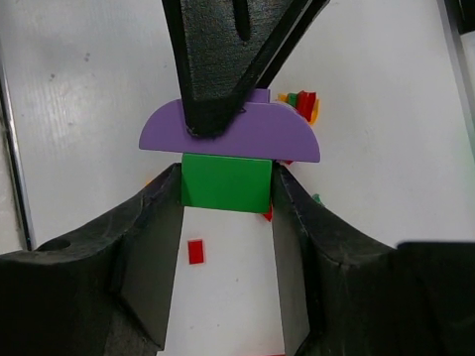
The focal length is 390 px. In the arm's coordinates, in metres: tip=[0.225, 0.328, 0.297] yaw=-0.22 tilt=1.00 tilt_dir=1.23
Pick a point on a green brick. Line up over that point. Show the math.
Green brick: pixel (231, 183)
Where the gripper would land: (227, 173)
Offset right in the image ≈ 0.000 m
Offset up in the image ≈ -0.003 m
Image right, in the arm's axes = (cos(yaw), sin(yaw)) = (cos(-0.22), sin(-0.22)) = (0.976, -0.218)
Image up, in the arm's axes = (-sin(yaw), cos(yaw)) = (0.218, 0.976)
Move = offset right × image right + offset up × image up = 0.000 × (0.976, -0.218) + (-0.003) × (0.218, 0.976) = (-0.001, -0.003) m
Goal = tip + move = (0.225, 0.328) + (-0.001, -0.003) = (0.224, 0.325) m
Length of the move = √((-0.001)² + (-0.003)²) = 0.003 m
Already lined up (within 0.02 m)? 0.003 < 0.02, so yes
